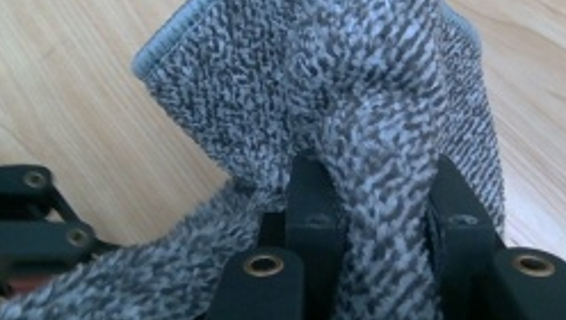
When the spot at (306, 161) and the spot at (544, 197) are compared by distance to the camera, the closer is the spot at (306, 161).
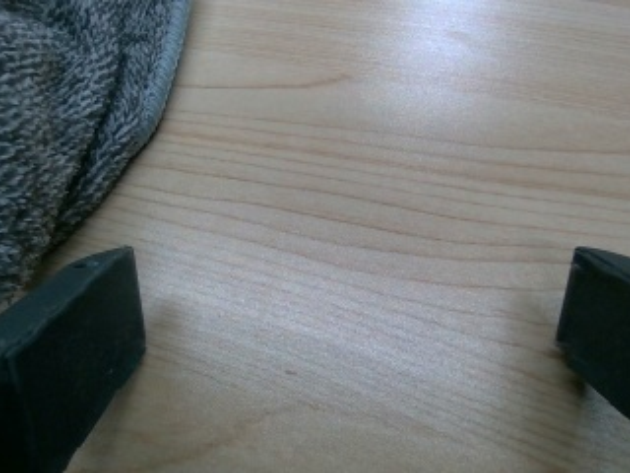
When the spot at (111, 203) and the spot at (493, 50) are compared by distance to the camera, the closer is the spot at (111, 203).
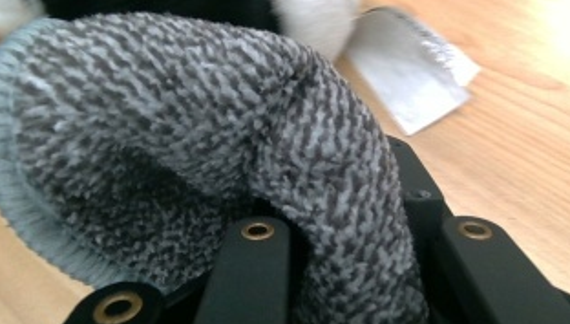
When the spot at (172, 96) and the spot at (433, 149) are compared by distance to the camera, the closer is the spot at (172, 96).
